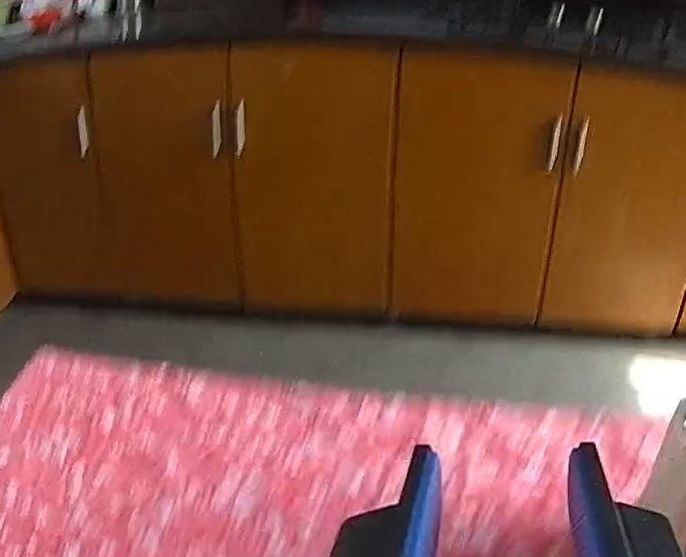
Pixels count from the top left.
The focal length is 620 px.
depth of the spot at pixel (146, 75)
(in feet) Digits only.
4.4
Checking: how far is the spot at pixel (146, 75) from the spot at pixel (101, 177), in feet? Digits only.
1.0
Along the viewing direction, how far away is the spot at pixel (126, 428), in feet? Digits only.
1.3
